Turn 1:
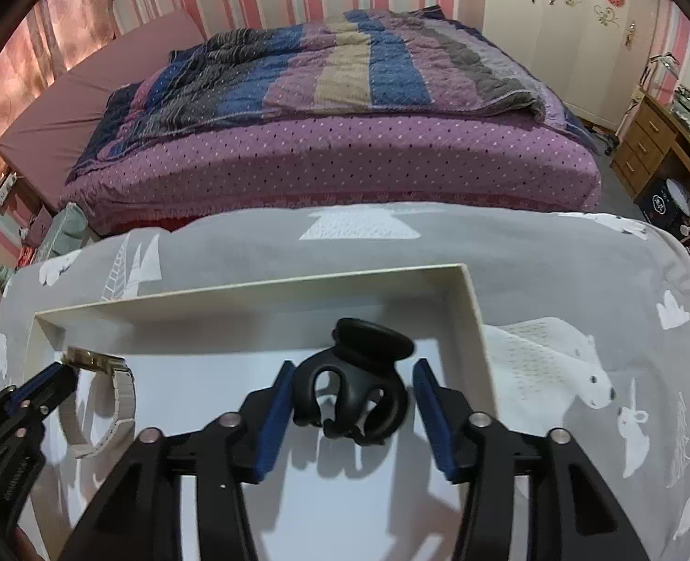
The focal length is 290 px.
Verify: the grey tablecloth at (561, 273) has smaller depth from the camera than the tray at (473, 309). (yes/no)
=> No.
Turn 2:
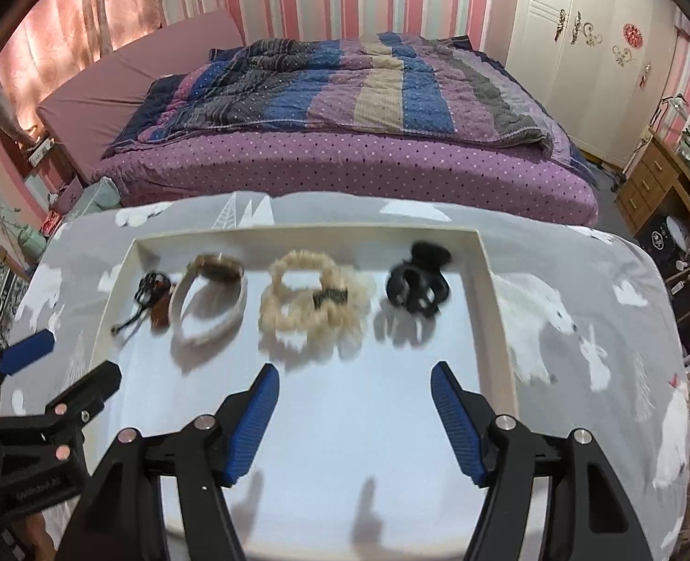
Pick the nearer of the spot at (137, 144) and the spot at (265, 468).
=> The spot at (265, 468).
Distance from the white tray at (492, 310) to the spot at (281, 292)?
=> 15.9 centimetres.
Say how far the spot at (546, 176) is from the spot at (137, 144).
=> 162.5 centimetres.
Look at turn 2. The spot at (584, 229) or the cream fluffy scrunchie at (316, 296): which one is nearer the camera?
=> The cream fluffy scrunchie at (316, 296).
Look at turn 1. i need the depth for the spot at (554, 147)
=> 61.0 centimetres.
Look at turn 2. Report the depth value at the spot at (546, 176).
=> 73.0 centimetres.
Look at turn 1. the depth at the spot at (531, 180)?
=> 68.1 centimetres.
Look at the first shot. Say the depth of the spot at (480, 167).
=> 68.5 centimetres.
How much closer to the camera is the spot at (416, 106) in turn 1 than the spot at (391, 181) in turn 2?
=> 19.2 centimetres.
